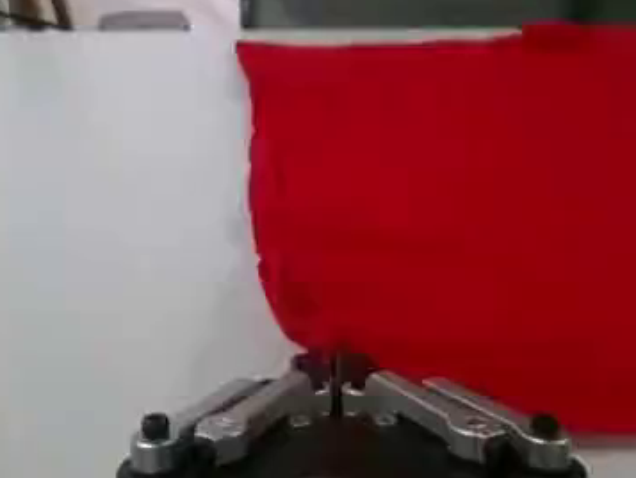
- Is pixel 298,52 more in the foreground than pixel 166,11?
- Yep.
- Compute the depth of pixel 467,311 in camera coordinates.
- Roughly 283 mm.
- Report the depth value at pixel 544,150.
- Roughly 416 mm.
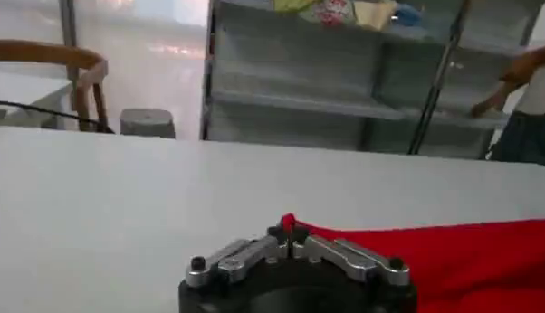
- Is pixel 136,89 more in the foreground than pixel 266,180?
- Nope.
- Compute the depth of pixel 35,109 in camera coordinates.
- Roughly 570 mm.
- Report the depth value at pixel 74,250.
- Roughly 266 mm.
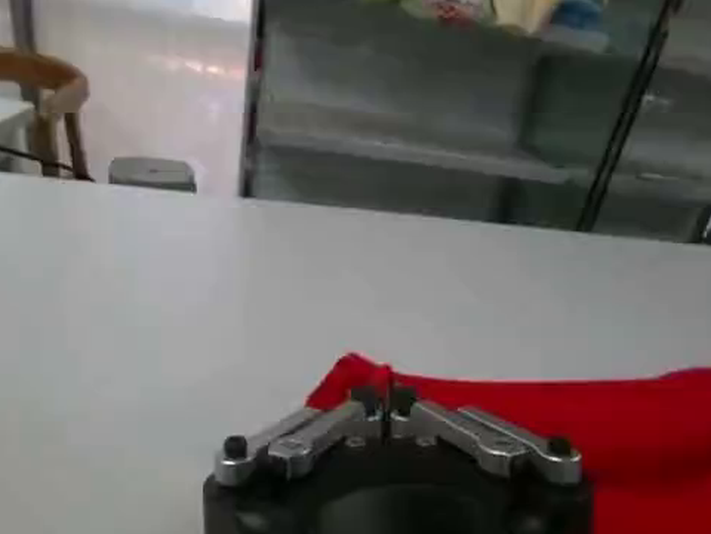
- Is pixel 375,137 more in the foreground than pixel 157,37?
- Yep.
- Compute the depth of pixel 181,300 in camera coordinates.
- Roughly 357 mm.
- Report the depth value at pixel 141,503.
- Roughly 208 mm.
